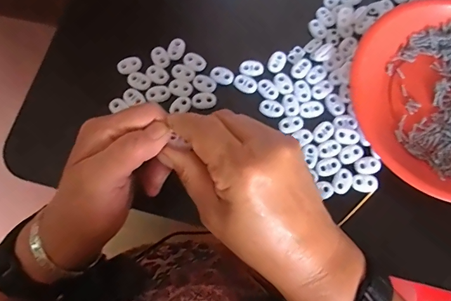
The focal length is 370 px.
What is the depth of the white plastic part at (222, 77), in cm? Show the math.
Edge pixels: (209, 75), (234, 75)
Real size ≈ 2.4 cm
Size in the image = 234 - 209 = 25 px
Depth = focal length · real size / size in the image = 370 · 2.4 / 25 = 35.5 cm
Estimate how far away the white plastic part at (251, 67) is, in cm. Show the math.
Edge pixels: (239, 66), (264, 70)
Real size ≈ 2.4 cm
Size in the image = √((264 - 239)² + (70 - 66)²) = 25 px
Depth = focal length · real size / size in the image = 370 · 2.4 / 25 = 35.5 cm
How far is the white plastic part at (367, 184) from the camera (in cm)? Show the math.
Edge pixels: (352, 183), (378, 183)
Real size ≈ 2.4 cm
Size in the image = 378 - 352 = 26 px
Depth = focal length · real size / size in the image = 370 · 2.4 / 26 = 34.2 cm
